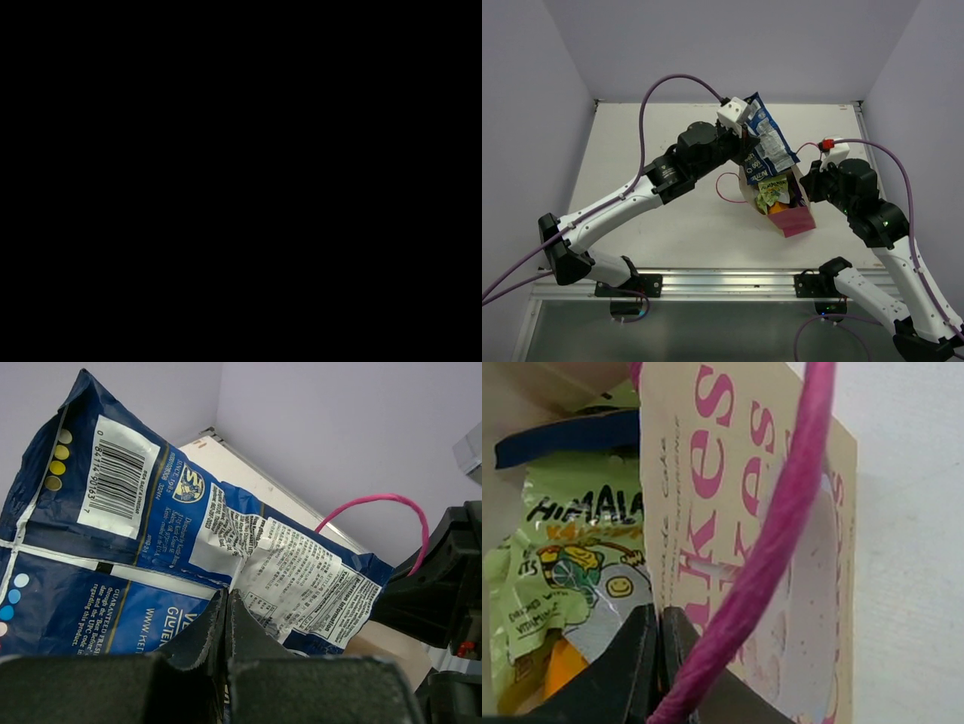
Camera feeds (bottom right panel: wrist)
lateral gap to the dark blue strip at <571, 437>: Left 40 mm.
the dark blue strip at <571, 437> distance along gripper axis: 122 mm.
